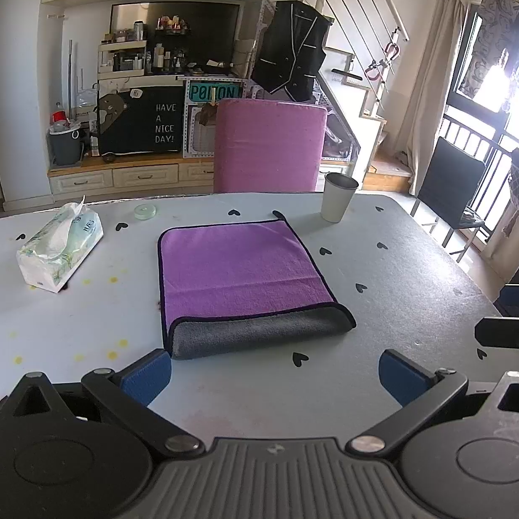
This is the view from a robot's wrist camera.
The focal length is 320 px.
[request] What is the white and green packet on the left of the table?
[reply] A pack of tissues
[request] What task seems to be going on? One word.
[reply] Folding
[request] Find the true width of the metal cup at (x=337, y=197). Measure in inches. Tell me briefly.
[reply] Best guess: 2.7 inches.
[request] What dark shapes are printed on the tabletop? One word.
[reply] Hearts
